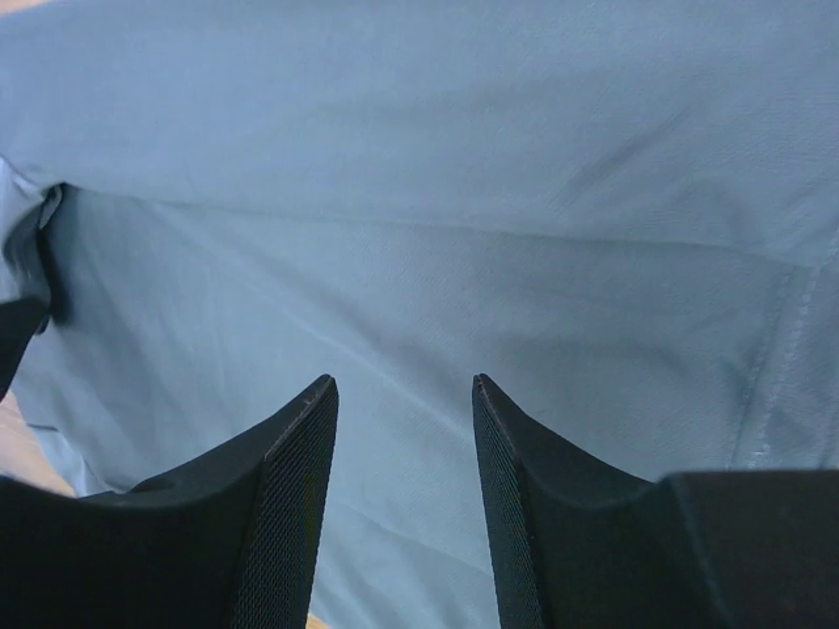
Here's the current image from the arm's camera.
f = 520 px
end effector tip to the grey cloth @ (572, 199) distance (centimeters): 7.7
